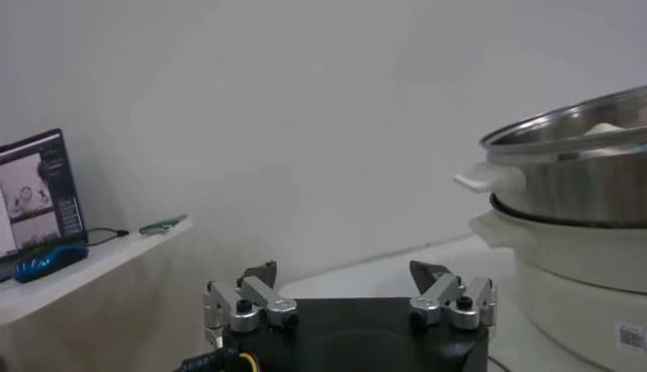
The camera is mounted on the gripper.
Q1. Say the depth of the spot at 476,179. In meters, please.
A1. Roughly 0.335 meters from the viewpoint.

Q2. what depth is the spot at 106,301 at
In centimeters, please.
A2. I'd estimate 83.4 centimeters.

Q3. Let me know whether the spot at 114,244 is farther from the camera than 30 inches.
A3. No

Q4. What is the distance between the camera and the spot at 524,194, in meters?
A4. Estimated at 0.312 meters.

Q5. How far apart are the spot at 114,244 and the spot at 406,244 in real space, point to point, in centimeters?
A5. approx 55.4 centimeters

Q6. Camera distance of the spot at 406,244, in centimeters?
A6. Somewhere near 70.9 centimeters.

